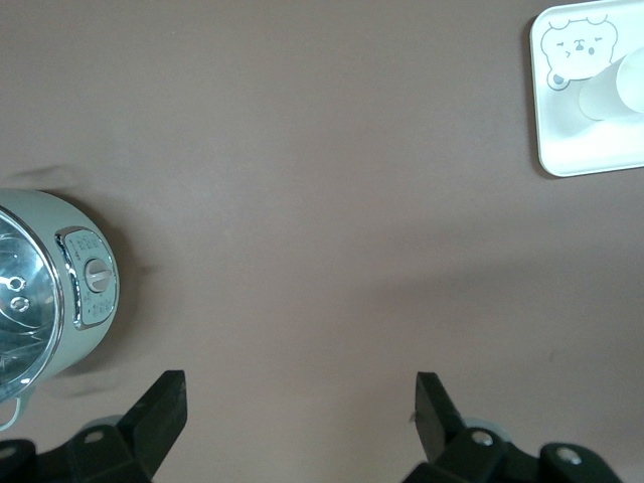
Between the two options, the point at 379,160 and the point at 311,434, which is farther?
the point at 311,434

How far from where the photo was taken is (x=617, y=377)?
56.6 centimetres

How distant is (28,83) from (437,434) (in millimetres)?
649

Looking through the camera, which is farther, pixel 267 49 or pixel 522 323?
pixel 522 323

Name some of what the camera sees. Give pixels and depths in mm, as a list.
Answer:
- tray [594, 151]: 532 mm
- cup [614, 97]: 458 mm

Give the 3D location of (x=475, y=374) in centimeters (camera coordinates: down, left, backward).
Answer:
(18.7, -21.8, -56.4)

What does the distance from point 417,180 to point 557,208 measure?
0.666 feet

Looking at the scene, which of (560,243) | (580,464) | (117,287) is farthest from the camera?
(560,243)

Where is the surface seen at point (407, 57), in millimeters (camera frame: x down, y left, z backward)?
(-252, -110, -521)

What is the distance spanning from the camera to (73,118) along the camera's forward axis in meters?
0.523

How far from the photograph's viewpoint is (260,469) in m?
0.575

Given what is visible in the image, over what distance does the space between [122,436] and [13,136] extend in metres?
0.585

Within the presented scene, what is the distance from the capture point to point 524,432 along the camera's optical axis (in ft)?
1.880

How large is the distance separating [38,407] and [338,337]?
44.8cm

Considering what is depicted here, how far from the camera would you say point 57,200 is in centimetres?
49.1

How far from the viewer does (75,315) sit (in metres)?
0.431

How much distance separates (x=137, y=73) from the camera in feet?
1.700

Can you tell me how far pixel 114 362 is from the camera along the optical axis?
55.7 cm
